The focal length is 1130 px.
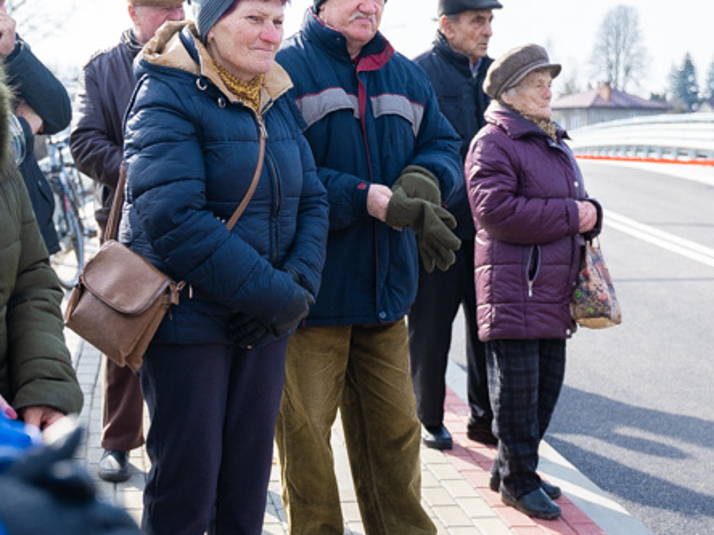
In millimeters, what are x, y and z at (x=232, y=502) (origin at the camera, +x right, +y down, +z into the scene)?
(-417, 784, 3760)

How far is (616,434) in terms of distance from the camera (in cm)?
646

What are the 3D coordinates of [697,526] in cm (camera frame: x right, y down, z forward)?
(153, 117, 511)

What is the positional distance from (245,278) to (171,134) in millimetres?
487

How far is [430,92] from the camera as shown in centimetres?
472

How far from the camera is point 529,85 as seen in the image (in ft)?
16.5

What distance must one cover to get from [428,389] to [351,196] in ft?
6.71

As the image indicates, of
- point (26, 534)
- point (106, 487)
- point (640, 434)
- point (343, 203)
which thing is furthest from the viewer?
point (640, 434)

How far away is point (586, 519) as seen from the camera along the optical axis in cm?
509

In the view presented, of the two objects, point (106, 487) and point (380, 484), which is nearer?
point (380, 484)

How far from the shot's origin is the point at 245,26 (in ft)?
11.5

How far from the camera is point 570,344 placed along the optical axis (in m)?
8.59

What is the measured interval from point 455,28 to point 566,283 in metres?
1.65

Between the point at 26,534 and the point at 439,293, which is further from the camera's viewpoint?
the point at 439,293

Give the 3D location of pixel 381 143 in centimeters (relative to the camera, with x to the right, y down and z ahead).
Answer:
(10, -49, 446)

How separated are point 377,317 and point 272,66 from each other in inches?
43.3

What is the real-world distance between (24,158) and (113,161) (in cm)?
137

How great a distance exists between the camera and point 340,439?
246 inches

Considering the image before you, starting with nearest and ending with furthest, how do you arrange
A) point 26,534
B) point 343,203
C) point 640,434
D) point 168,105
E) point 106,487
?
point 26,534, point 168,105, point 343,203, point 106,487, point 640,434

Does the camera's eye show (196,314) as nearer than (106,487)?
Yes

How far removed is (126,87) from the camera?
219 inches

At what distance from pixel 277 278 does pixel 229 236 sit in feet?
0.66

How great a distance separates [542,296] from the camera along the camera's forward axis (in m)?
5.00
